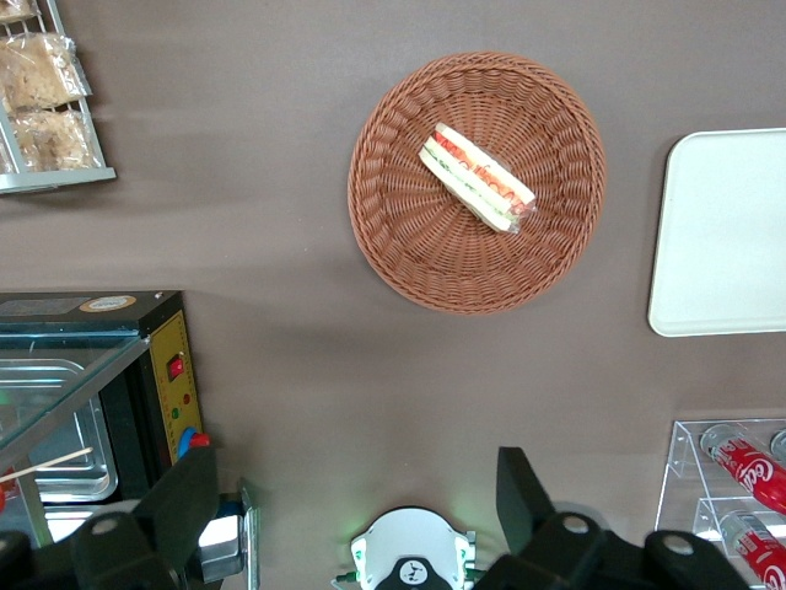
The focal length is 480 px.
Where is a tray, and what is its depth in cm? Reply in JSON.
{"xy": [719, 283], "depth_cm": 63.3}
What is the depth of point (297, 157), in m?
0.58
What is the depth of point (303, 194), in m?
0.59
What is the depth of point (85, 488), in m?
0.58
